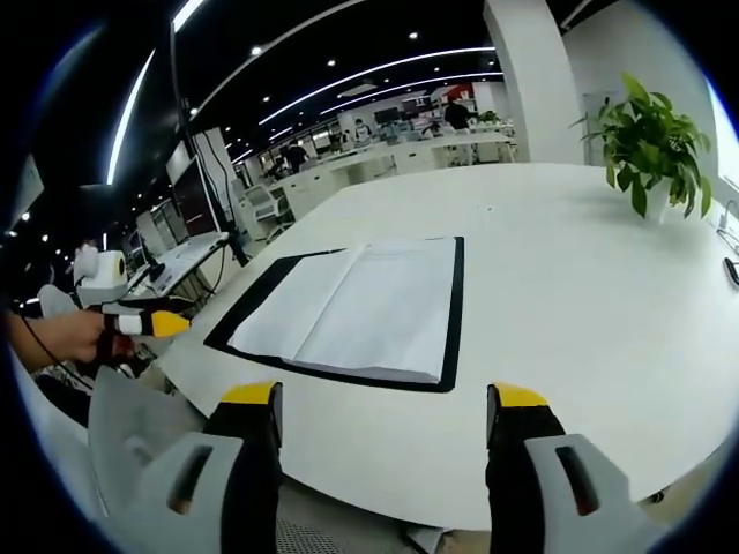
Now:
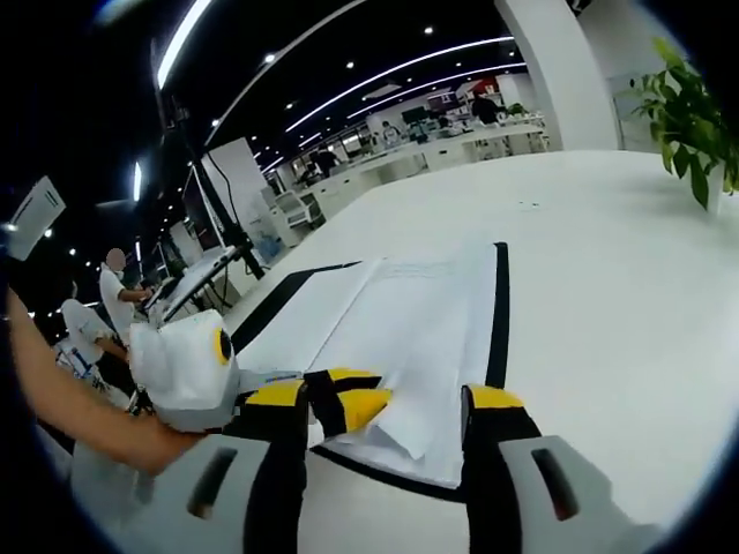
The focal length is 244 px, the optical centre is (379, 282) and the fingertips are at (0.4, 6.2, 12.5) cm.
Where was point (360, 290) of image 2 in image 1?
[347, 272]
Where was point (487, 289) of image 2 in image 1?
[447, 274]
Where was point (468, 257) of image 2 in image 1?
[434, 247]
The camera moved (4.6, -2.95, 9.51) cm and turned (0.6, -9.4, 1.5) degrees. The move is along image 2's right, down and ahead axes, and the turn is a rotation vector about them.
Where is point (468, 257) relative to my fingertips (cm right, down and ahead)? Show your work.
Match in image 1: (434, 247)
Lens distortion: too large to triangulate
Depth ≈ 31.6 cm
Right of the camera ≈ 12.1 cm
Down from the camera ≈ -3.3 cm
From the fingertips = (right, down, depth) − fingertips = (12.1, -3.3, 31.6) − (0.4, 6.2, 12.5) = (11.7, -9.5, 19.1) cm
Would the fingertips close on that exact spot? no
